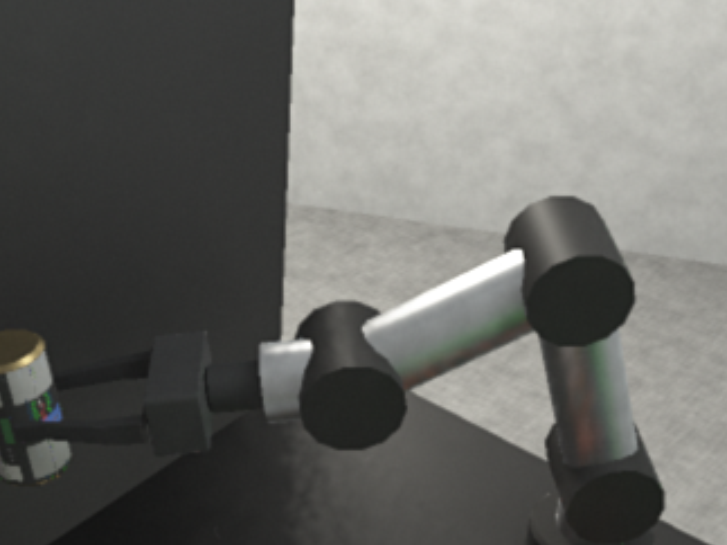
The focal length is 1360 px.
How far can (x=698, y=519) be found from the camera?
2.48 metres

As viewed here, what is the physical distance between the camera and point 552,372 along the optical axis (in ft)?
3.77

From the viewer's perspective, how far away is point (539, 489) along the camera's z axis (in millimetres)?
1361

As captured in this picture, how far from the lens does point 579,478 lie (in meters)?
1.19
